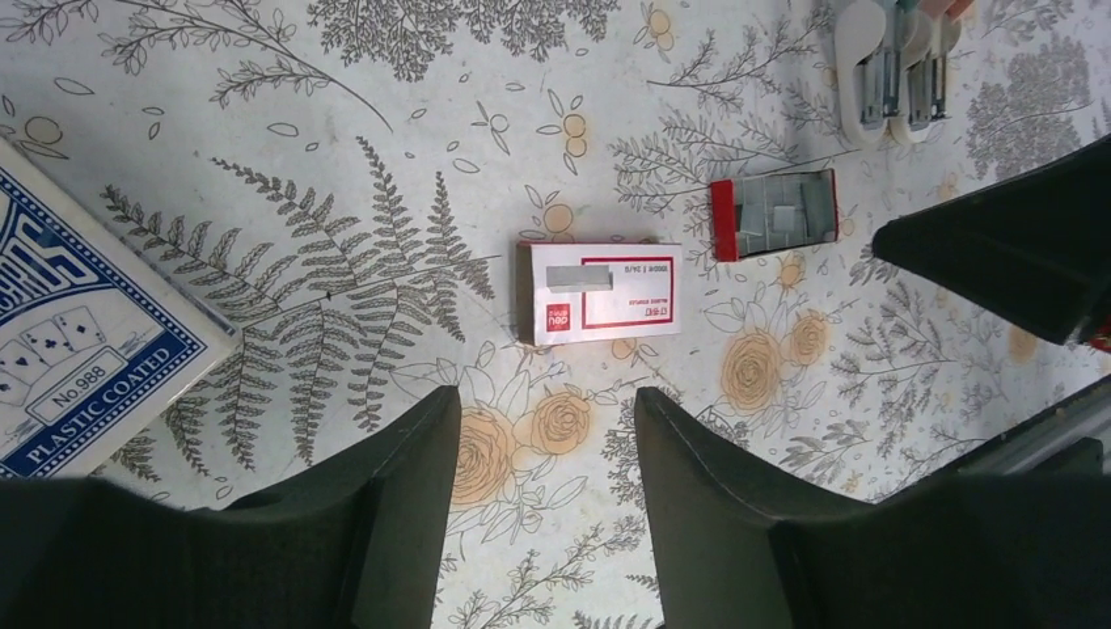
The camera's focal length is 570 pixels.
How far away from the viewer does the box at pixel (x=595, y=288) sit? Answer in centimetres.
The depth is 21.4 cm.
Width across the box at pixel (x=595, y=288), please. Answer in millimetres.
I'd say 36 mm.
